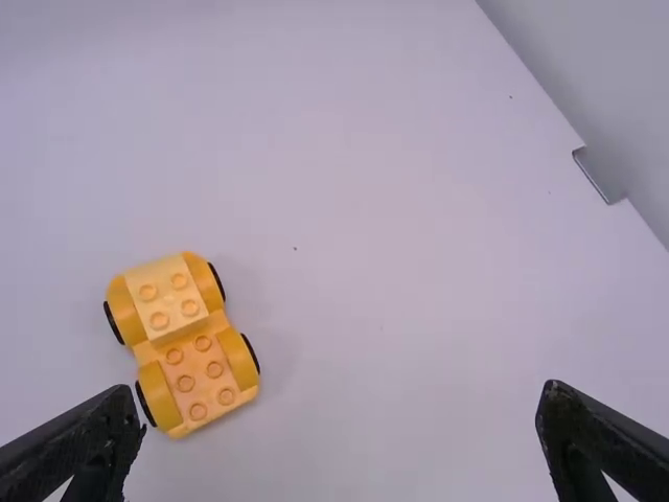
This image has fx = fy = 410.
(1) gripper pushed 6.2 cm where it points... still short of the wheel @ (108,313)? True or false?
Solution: true
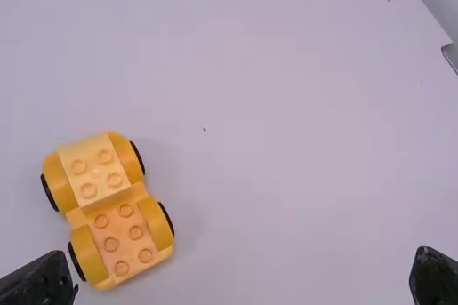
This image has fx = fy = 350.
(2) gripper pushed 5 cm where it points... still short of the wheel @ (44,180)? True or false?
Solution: true
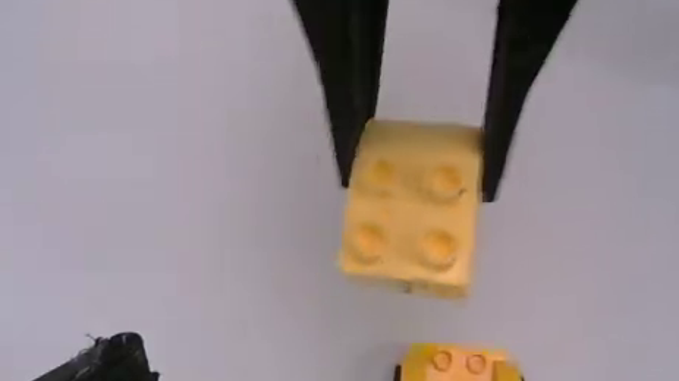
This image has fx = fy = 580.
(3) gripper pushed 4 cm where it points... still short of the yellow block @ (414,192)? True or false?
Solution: true
